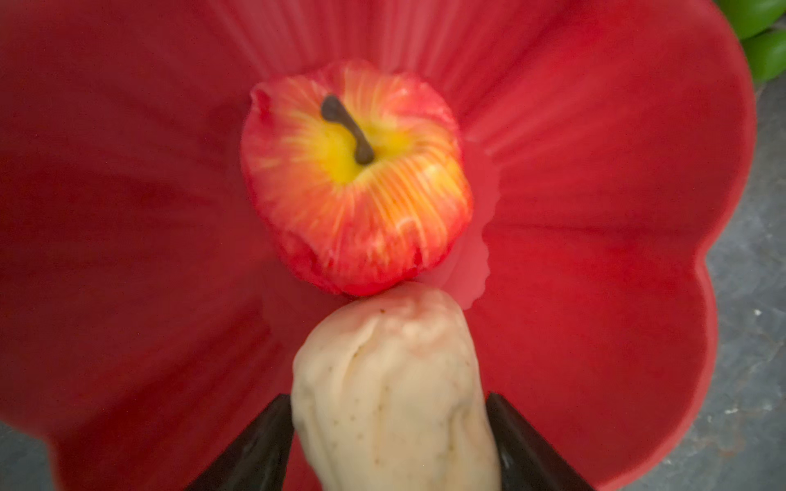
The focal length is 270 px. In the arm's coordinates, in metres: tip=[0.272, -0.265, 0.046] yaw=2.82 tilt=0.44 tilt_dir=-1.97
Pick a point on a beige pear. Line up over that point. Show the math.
Beige pear: at (395, 383)
Going straight down, the gripper lands at: (388, 408)
Gap right in the image ≈ 0.001 m
Gap up in the image ≈ 0.019 m
Image right, in the arm's axes = (cos(yaw), sin(yaw)) = (cos(2.82), sin(2.82)) = (-0.949, 0.316)
Image up, in the arm's axes = (-sin(yaw), cos(yaw)) = (-0.316, -0.949)
Move = gap right × image right + gap up × image up = 0.001 × (-0.949, 0.316) + 0.019 × (-0.316, -0.949) = (-0.007, -0.018) m
New position = tip + move = (0.272, -0.265) + (-0.007, -0.018) = (0.265, -0.283) m
Length of the move = √((-0.007)² + (-0.018)²) = 0.019 m
Lined up before the move (within 0.02 m)? 0.019 < 0.02, so yes
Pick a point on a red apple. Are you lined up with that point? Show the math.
Red apple: at (353, 178)
Going straight down, the gripper lands at: (388, 408)
Gap right in the image ≈ -0.009 m
Gap up in the image ≈ 0.068 m
Image right, in the arm's axes = (cos(yaw), sin(yaw)) = (cos(2.82), sin(2.82)) = (-0.949, 0.316)
Image up, in the arm's axes = (-sin(yaw), cos(yaw)) = (-0.316, -0.949)
Move = gap right × image right + gap up × image up = -0.009 × (-0.949, 0.316) + 0.068 × (-0.316, -0.949) = (-0.013, -0.067) m
New position = tip + move = (0.272, -0.265) + (-0.013, -0.067) = (0.259, -0.332) m
Length of the move = √((-0.013)² + (-0.067)²) = 0.068 m
Lined up (within 0.02 m)? 0.068 ≥ 0.02, so no
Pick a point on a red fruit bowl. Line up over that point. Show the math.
Red fruit bowl: at (595, 212)
Going straight down, the gripper lands at: (388, 408)
Gap right in the image ≈ 0.084 m
Gap up in the image ≈ 0.064 m
Image right, in the arm's axes = (cos(yaw), sin(yaw)) = (cos(2.82), sin(2.82)) = (-0.949, 0.316)
Image up, in the arm's axes = (-sin(yaw), cos(yaw)) = (-0.316, -0.949)
Move = gap right × image right + gap up × image up = 0.084 × (-0.949, 0.316) + 0.064 × (-0.316, -0.949) = (-0.100, -0.034) m
New position = tip + move = (0.272, -0.265) + (-0.100, -0.034) = (0.172, -0.299) m
Length of the move = √((-0.100)² + (-0.034)²) = 0.106 m
Lined up before the move (within 0.02 m)? 0.106 ≥ 0.02, so no
